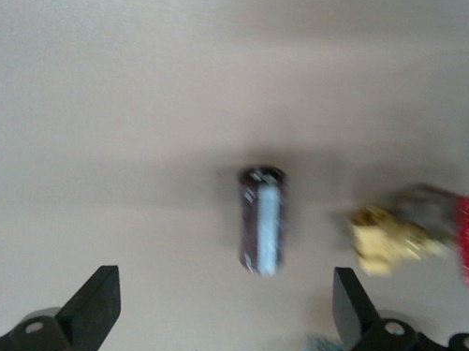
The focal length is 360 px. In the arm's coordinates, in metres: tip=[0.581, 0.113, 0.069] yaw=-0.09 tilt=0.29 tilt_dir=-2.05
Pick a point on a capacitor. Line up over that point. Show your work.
Capacitor: at (263, 218)
Where the gripper would land: (242, 220)
Offset right in the image: about 0.014 m
Offset up in the image: about 0.004 m
Image right, in the arm's axes = (cos(yaw), sin(yaw)) = (cos(-0.09), sin(-0.09)) = (0.996, -0.090)
Image up, in the arm's axes = (-sin(yaw), cos(yaw)) = (0.090, 0.996)
Move = offset right * image right + offset up * image up = 0.014 * (0.996, -0.090) + 0.004 * (0.090, 0.996) = (0.014, 0.003) m
Goal = tip + move = (0.581, 0.113) + (0.014, 0.003) = (0.595, 0.116) m
Length of the move = sqrt(0.014^2 + 0.003^2) = 0.014 m
Lined up before moving (within 0.02 m)? 0.014 < 0.02, so yes
